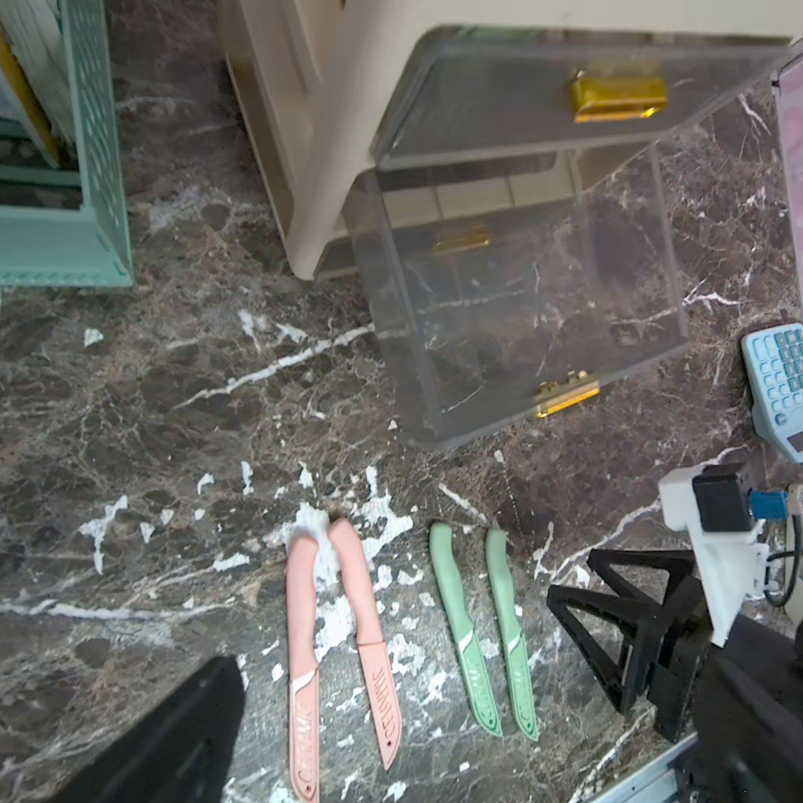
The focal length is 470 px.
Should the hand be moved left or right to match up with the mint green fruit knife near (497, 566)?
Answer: right
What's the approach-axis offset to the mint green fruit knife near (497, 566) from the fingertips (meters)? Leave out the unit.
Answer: 0.226
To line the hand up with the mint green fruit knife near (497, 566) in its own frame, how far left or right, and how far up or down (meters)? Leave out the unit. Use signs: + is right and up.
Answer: [0.026, -0.184]
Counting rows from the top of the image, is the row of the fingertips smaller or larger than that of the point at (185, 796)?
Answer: smaller
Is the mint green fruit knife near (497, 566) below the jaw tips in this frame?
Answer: no
